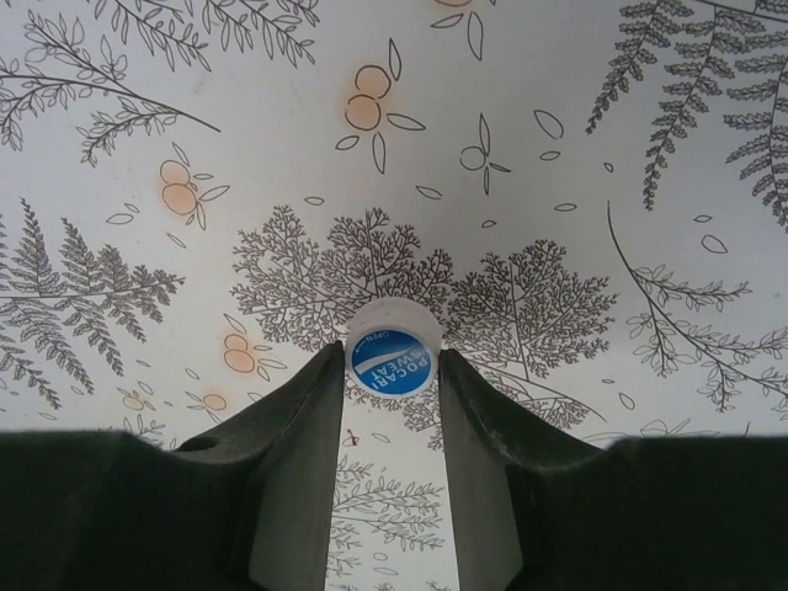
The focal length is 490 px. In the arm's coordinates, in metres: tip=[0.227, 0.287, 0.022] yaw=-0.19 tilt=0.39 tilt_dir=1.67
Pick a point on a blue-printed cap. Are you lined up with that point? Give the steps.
Blue-printed cap: pixel (392, 351)
Where the gripper would land: (390, 355)
Gap right in the image ≈ 0.000 m
Gap up in the image ≈ 0.005 m
Image right, in the arm's axes = (cos(yaw), sin(yaw)) = (cos(-0.19), sin(-0.19)) = (0.982, -0.189)
Image up, in the arm's axes = (-sin(yaw), cos(yaw)) = (0.189, 0.982)
Move = gap right * image right + gap up * image up = 0.000 * (0.982, -0.189) + 0.005 * (0.189, 0.982) = (0.001, 0.005) m
New position = tip + move = (0.227, 0.287) + (0.001, 0.005) = (0.228, 0.292) m
Distance to move = sqrt(0.001^2 + 0.005^2) = 0.005 m
Lined up (within 0.02 m)? 0.005 < 0.02, so yes
